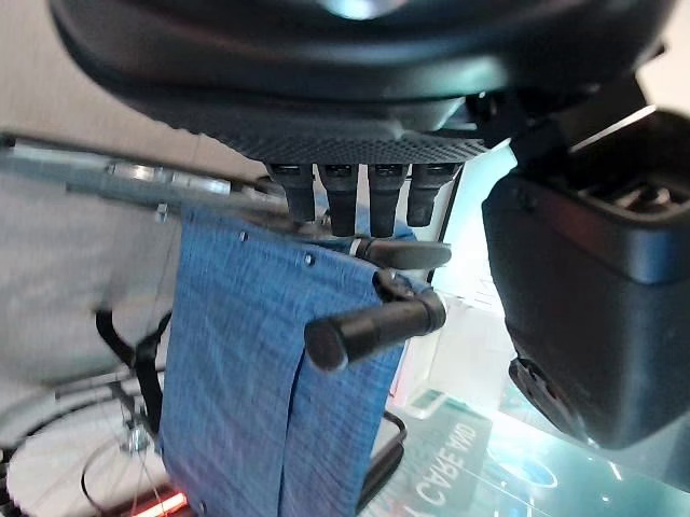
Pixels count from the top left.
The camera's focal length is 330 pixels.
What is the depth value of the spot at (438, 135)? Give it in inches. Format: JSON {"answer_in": 2.8}
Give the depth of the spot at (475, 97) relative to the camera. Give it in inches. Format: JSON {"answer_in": 2.3}
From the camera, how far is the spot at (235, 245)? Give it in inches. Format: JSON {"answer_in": 17.3}
